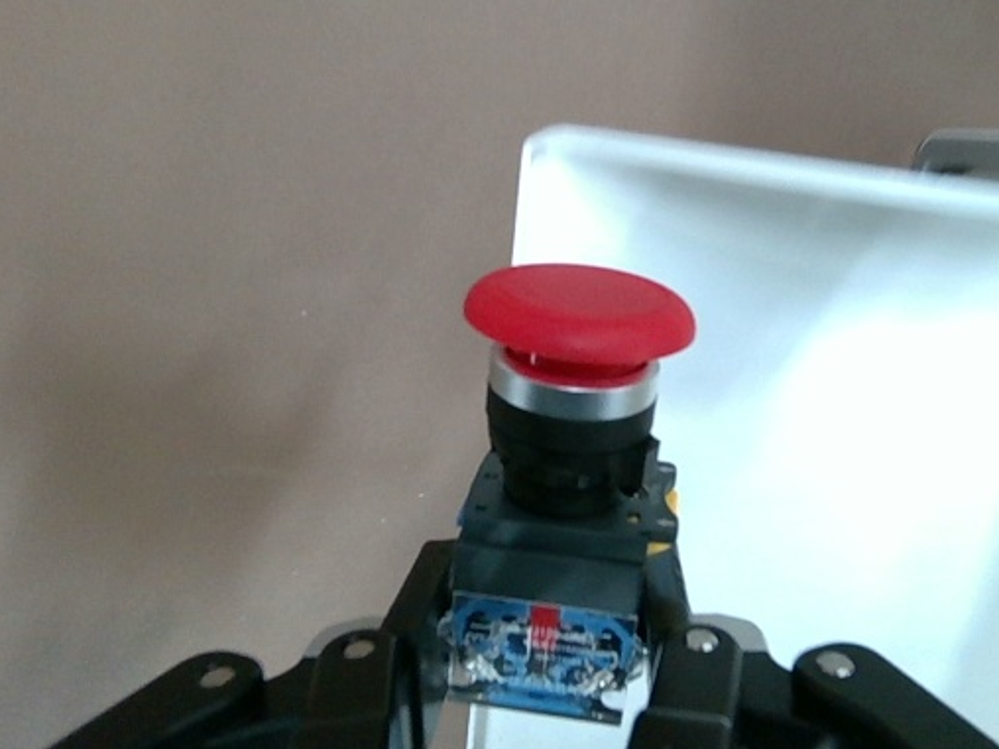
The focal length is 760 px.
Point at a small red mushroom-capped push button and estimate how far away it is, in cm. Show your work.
Position in the image: (579, 327)
Edge pixels: (467, 315), (692, 337)
Span in pixels = √((692 - 467)² + (337 - 315)²) = 226 px
Actual span ≈ 3.9 cm
Distance from the camera = focal length · actual span / span in pixels = 760 · 3.9 / 226 = 13.1 cm
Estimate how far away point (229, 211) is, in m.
0.348
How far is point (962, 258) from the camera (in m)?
0.208
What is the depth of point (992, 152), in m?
0.295
